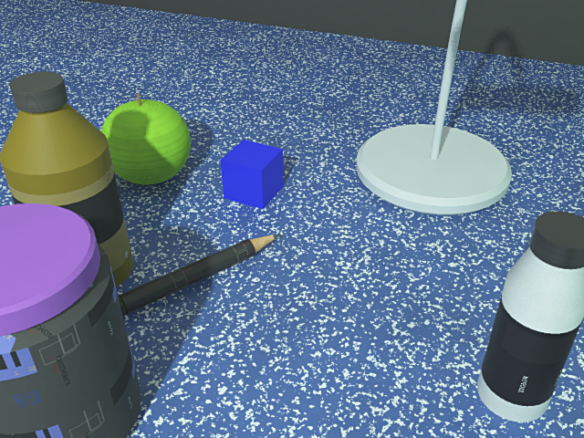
Who's farther from the camera here, the marker @ (191, 274) or the point at (393, 204)?
Answer:
point at (393, 204)
Who's farther from the camera here, the jar @ (31, 328) or the cube @ (252, 173)?
Answer:
cube
Who's farther from the camera here, the point at (479, 336) or the bottle @ (538, 318)?
Answer:
point at (479, 336)
Who's farther from the camera here, the point at (399, 150) or the point at (58, 386)?
Answer:
point at (399, 150)
Who's farther from the camera here, the point at (514, 320) or the point at (457, 71)?
Answer:
point at (457, 71)
